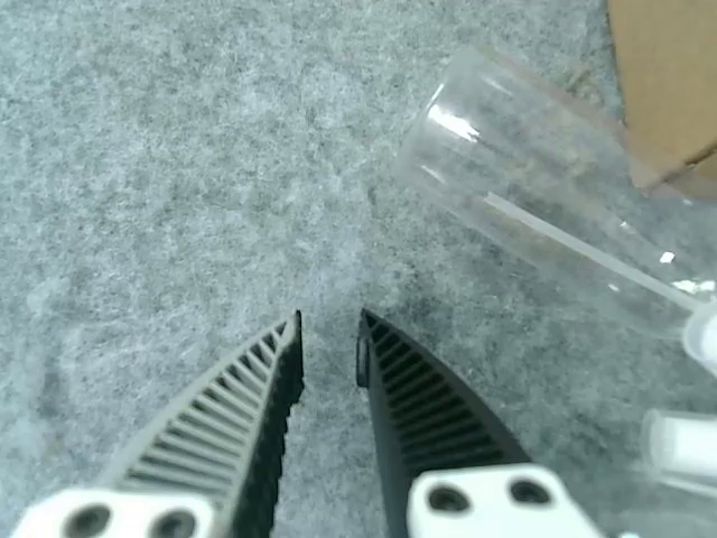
Query: checking depth order, the surface at column 534, row 475 or the surface at column 74, row 158 nearer the camera?
Result: the surface at column 534, row 475
Query: checking depth order, the surface at column 314, row 332 or the surface at column 44, row 28 nearer the camera?
Result: the surface at column 314, row 332
Query: checking depth order, the surface at column 425, row 379 or the surface at column 236, row 316 nearer the camera?
Result: the surface at column 425, row 379
